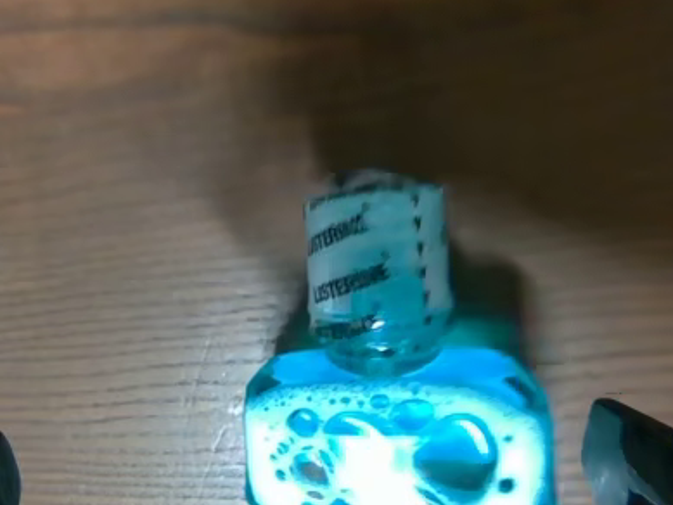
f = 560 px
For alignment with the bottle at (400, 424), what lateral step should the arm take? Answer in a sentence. In the left-right direction, the bottle at (400, 424) is displaced from the claw by 2.4 centimeters to the right.
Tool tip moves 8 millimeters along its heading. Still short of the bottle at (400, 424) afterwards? Yep.
